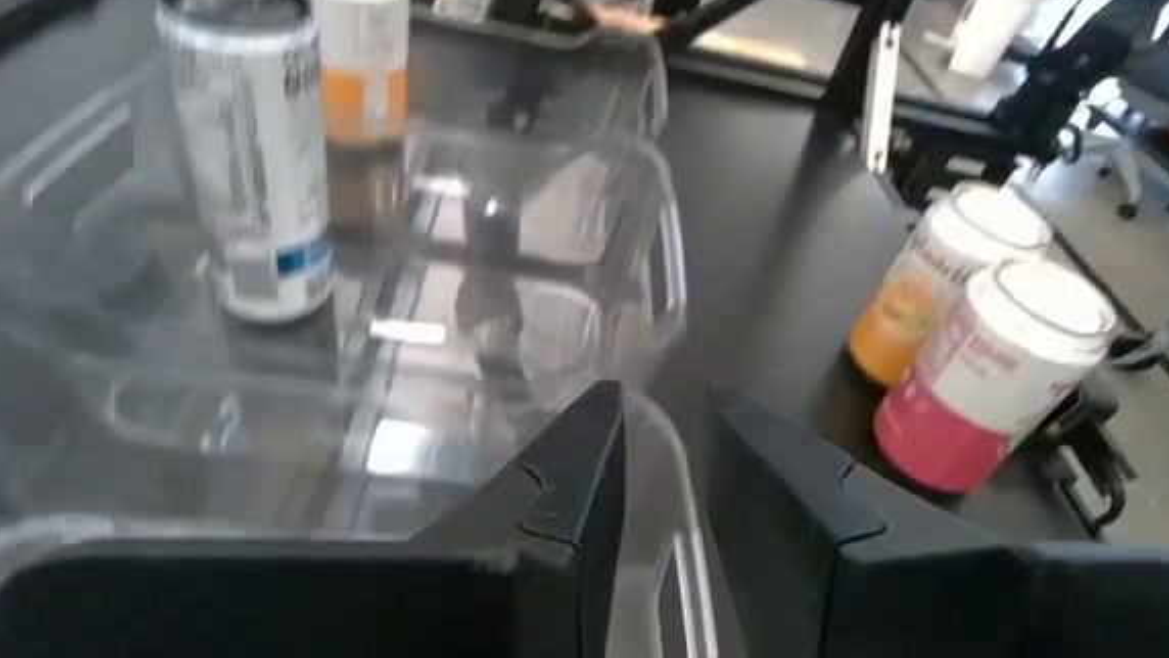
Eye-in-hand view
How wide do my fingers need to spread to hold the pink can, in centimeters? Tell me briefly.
Close to 6.1 cm.

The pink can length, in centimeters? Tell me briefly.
Around 12.7 cm long.

